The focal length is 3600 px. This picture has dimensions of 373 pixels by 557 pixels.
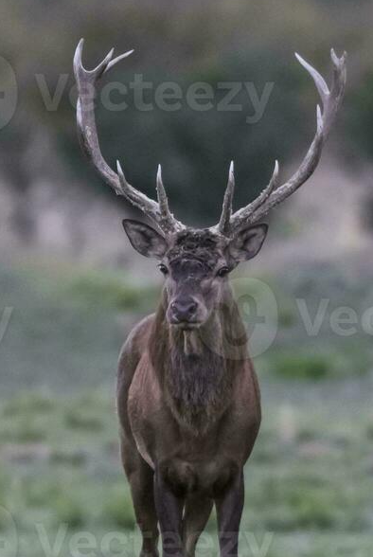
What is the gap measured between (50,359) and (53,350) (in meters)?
0.95

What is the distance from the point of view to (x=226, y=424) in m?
18.8

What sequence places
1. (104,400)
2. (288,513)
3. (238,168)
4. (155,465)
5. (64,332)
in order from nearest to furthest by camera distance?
(155,465), (288,513), (104,400), (64,332), (238,168)

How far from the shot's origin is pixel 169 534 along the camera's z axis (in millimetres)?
18732

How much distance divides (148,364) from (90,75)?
7.68ft

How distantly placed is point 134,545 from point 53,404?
50.3 ft

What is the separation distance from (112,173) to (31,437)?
21.2 metres

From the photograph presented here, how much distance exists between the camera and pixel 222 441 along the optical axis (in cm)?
1879

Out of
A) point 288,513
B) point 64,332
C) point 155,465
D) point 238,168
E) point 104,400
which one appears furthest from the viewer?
point 238,168

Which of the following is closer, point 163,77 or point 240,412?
point 240,412

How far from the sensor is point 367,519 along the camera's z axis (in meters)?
33.5

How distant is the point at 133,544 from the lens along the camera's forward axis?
101 ft

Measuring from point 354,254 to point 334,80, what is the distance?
46984mm

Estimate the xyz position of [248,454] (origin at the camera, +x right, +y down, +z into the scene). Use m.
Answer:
(0.33, 0.93, 19.15)

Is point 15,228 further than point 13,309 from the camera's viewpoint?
Yes

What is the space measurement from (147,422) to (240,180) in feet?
173

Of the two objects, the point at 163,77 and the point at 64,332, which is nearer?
the point at 64,332

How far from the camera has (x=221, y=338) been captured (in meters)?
19.0

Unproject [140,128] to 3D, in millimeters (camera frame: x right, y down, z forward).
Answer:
(-904, -2954, 70922)

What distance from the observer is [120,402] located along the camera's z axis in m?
20.6

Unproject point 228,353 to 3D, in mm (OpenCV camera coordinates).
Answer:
(222, 397, 18983)

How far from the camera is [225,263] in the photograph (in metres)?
18.7

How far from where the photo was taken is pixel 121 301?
60025 millimetres
